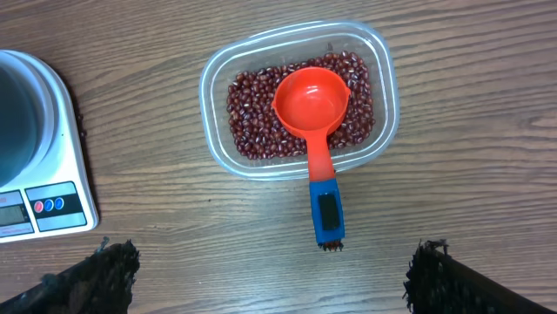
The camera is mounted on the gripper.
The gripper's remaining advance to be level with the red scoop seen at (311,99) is 19.4 cm.
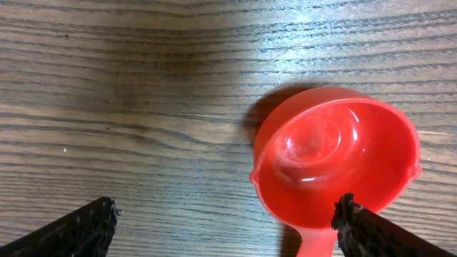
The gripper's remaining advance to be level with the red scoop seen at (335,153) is 2.9 cm.
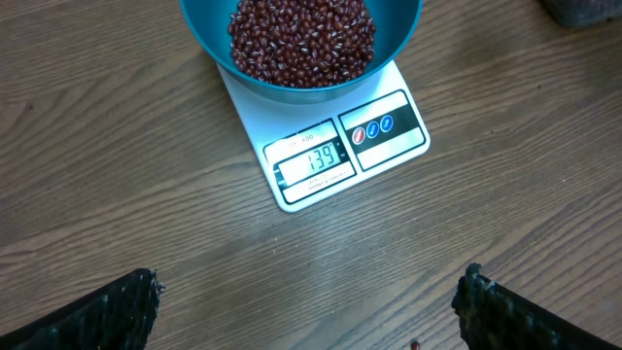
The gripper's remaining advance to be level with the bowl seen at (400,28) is 18.9 cm.
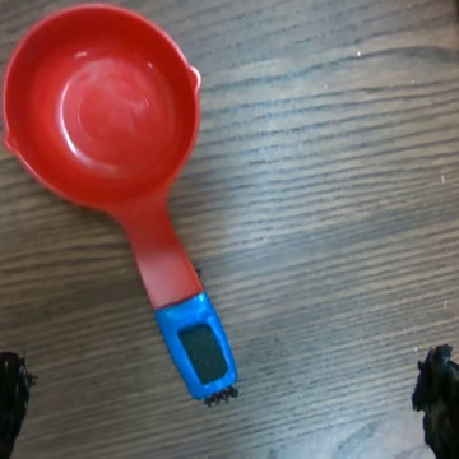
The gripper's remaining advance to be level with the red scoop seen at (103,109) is 9.3 cm.
